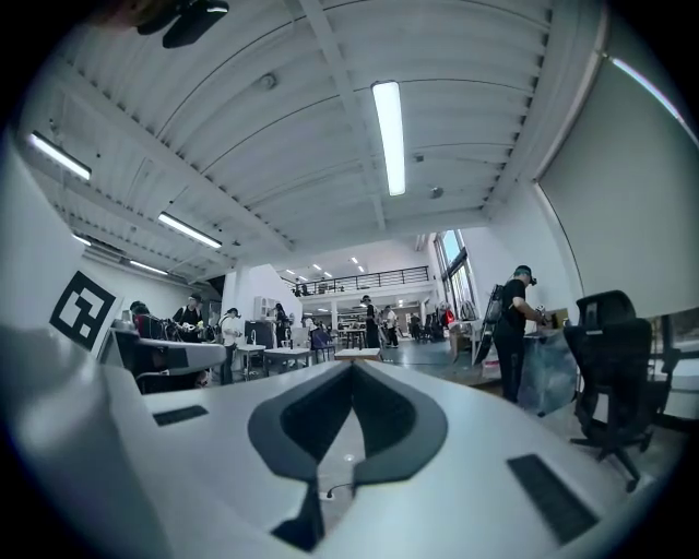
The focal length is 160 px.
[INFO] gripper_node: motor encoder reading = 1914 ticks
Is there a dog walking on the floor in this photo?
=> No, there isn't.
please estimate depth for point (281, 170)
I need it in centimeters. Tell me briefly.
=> About 157 cm from the camera.
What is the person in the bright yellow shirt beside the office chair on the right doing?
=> The shirt is black, not yellow; they're working at a table.
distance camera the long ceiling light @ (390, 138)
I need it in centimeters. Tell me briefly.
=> 108 cm from the camera.
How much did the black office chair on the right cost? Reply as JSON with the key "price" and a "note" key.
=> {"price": null, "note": "The photo can't show what the chair cost."}
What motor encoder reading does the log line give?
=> The log gives a motor encoder reading of 1914 ticks.
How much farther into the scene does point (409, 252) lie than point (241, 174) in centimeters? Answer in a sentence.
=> The gap is 384 cm.
